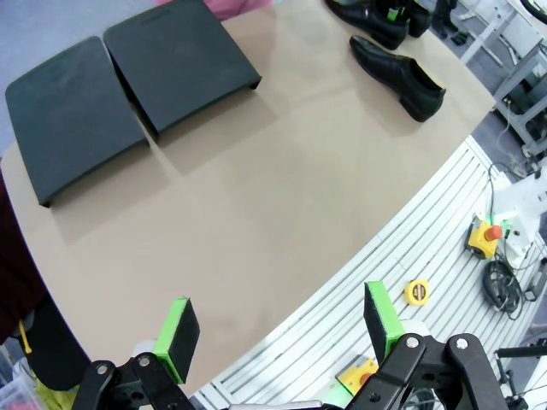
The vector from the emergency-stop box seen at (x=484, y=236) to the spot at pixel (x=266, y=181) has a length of 58.6 cm.
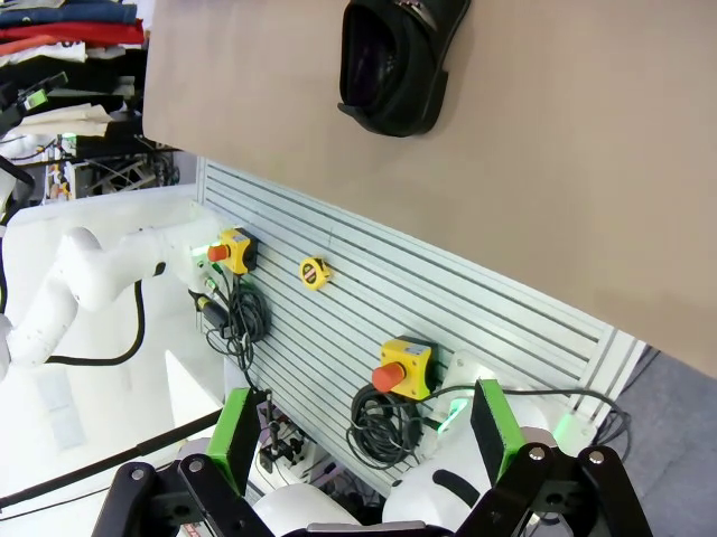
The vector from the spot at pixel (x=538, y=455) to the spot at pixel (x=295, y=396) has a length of 89.5 cm.
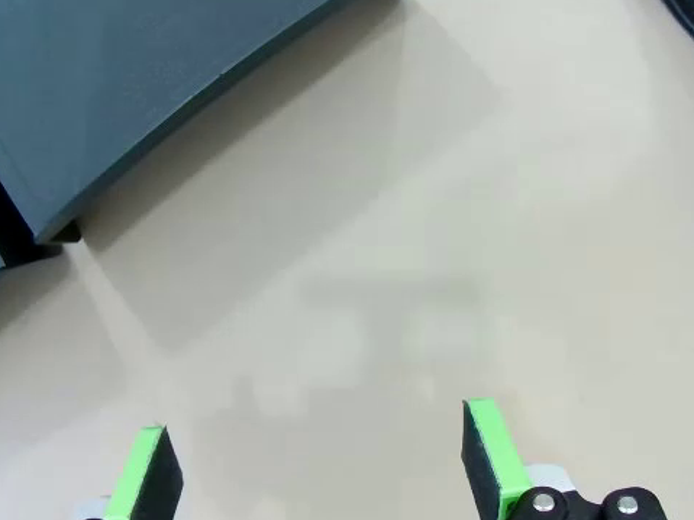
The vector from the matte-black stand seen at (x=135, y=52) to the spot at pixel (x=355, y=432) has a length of 19.8 cm.
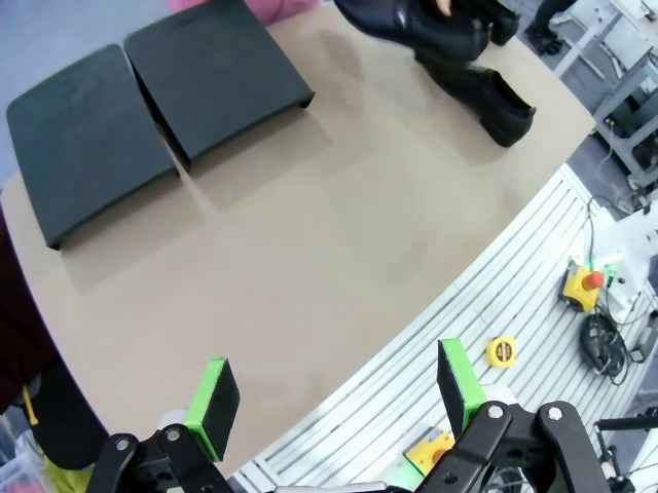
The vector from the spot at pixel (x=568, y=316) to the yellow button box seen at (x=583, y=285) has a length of 8.8 cm.
